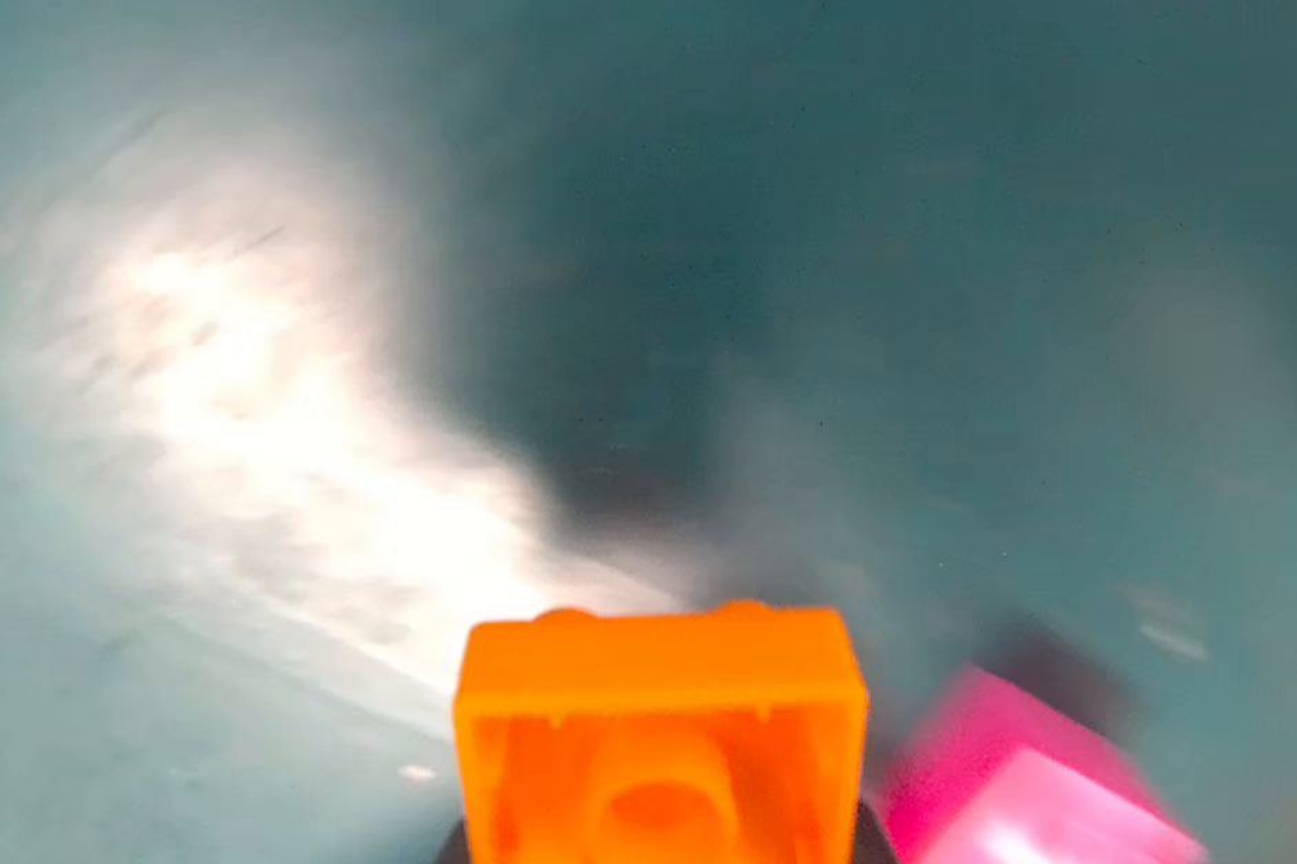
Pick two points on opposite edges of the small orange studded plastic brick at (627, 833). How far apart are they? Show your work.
True size ≈ 2.9 cm
Edge pixels: (471, 833), (851, 833)
Apparent size = 851 − 471 = 380 px
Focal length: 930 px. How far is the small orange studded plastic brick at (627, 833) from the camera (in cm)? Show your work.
Depth = focal length × true size / apparent size = 930 × 2.9 / 380 = 7.1 cm
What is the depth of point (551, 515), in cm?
13.1
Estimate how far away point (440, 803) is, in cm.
14.4
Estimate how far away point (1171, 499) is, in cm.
14.4
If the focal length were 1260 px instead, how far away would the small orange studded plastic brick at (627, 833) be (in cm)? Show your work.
Depth = focal length × true size / apparent size = 1260 × 2.9 / 380 = 9.6 cm
